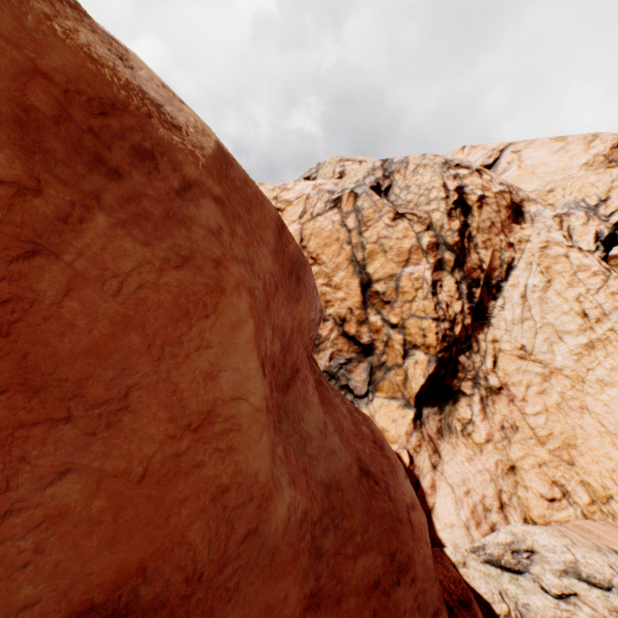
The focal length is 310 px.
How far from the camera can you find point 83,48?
1.53 meters

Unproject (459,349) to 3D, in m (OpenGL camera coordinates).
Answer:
(9.42, -2.51, -19.39)

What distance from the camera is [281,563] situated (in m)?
2.26

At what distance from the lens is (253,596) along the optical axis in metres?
2.08

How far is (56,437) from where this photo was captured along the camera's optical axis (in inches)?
49.5

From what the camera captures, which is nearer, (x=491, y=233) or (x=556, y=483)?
(x=556, y=483)

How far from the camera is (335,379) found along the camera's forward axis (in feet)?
72.8

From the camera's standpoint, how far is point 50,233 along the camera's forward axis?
1211mm

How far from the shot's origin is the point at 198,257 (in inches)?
70.3

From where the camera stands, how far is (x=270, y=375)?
2713 mm

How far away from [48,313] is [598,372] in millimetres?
25847

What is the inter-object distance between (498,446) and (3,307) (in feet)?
72.2

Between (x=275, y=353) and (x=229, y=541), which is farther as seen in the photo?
(x=275, y=353)

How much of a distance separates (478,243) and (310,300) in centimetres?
2070

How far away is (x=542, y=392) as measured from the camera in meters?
18.7

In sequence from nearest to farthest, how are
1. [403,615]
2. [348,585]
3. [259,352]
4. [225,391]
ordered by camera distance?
[225,391] < [259,352] < [348,585] < [403,615]

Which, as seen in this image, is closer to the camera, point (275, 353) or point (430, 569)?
point (275, 353)

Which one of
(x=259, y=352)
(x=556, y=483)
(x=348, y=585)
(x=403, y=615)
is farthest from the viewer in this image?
(x=556, y=483)

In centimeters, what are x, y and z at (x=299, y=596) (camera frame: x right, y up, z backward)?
(-7, -225, -242)

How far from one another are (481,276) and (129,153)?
22.5m

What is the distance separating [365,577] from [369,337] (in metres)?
18.2

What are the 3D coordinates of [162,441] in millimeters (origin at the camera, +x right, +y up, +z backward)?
(-730, -663, -1543)

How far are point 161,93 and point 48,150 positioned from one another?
52.2 inches
